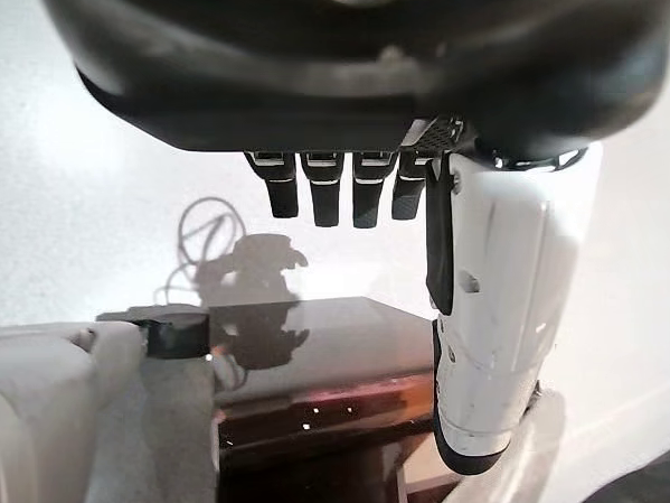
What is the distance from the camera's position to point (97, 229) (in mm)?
549

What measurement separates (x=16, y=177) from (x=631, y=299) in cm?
127.3

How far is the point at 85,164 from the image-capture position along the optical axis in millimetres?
558

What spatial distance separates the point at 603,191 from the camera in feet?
3.03

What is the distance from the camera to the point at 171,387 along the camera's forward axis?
54.8 centimetres

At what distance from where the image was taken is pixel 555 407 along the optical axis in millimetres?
767

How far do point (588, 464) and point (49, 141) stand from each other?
118.1 cm

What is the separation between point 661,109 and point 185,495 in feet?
5.10

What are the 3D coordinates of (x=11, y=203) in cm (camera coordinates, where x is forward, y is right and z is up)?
(52.1, -44.9, 6.7)

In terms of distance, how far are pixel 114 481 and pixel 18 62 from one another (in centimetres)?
61.8

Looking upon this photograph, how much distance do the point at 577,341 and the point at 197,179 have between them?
0.87 meters

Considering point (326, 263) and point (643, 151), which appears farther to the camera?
point (643, 151)

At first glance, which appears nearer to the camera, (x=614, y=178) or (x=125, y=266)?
(x=125, y=266)

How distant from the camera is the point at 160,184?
588 millimetres

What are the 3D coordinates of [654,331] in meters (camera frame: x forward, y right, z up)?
(0.900, 0.823, -0.205)

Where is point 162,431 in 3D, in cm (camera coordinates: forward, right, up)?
(53.4, -24.8, -25.9)

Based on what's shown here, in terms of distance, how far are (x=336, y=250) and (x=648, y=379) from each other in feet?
2.80

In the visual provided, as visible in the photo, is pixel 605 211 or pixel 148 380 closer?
pixel 148 380

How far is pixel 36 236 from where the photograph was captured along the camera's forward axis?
0.52 m

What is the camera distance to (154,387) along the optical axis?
541mm

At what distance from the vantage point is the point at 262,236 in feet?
2.06
